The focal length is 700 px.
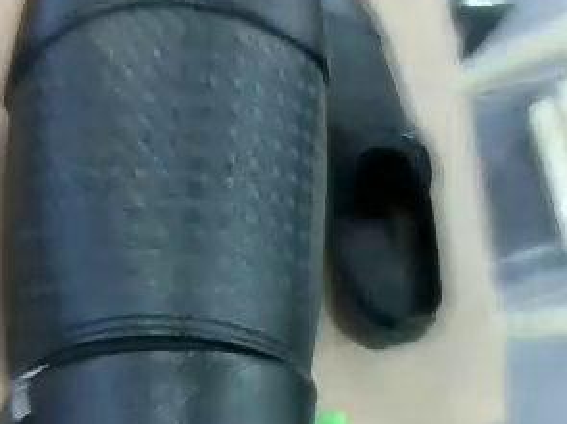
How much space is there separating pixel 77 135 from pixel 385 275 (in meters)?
0.289

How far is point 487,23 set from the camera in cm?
110.9

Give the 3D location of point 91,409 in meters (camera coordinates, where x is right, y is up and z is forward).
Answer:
(-0.032, -0.033, 0.111)

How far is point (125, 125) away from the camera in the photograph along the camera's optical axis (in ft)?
0.412

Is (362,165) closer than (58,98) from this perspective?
No

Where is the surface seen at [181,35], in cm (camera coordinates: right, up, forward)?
(-1.9, 3.4, 13.0)

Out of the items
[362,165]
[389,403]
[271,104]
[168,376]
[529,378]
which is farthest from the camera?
[529,378]

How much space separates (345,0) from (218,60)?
0.338 m

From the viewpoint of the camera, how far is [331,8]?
1.441ft

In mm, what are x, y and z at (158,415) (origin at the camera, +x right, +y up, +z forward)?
(-20, -33, 109)

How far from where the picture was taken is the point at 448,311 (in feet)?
1.578

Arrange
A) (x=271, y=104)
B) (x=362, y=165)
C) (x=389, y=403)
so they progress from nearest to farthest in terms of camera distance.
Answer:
1. (x=271, y=104)
2. (x=362, y=165)
3. (x=389, y=403)

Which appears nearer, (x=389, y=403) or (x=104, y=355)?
(x=104, y=355)

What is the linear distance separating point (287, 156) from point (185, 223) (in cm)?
2.6

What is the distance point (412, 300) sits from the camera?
0.388 m

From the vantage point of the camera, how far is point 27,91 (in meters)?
0.132

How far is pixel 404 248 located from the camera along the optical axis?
40.3 centimetres

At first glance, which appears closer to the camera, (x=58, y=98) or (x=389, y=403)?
(x=58, y=98)

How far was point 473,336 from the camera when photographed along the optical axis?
19.02 inches

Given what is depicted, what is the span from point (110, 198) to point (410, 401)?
1.293 ft

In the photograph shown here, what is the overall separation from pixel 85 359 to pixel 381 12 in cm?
42.3

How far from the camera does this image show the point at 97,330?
0.380 feet
